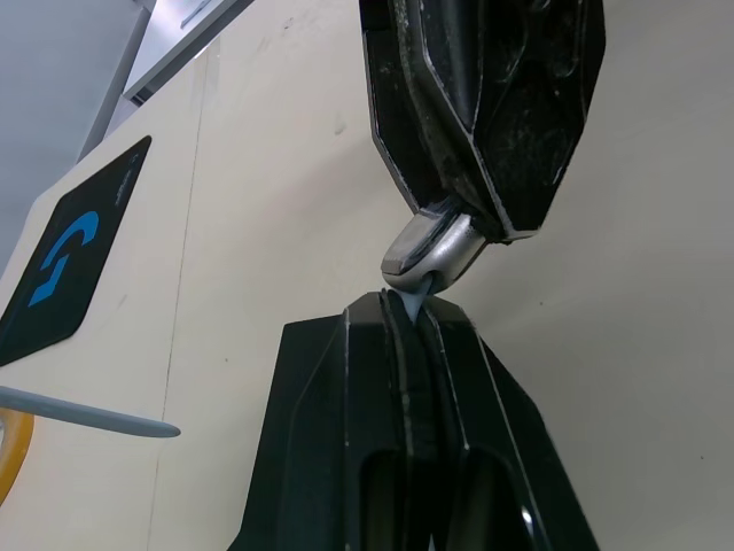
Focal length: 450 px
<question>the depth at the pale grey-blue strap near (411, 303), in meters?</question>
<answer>0.079m, roughly.</answer>
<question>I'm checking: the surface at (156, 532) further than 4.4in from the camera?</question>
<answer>Yes.</answer>
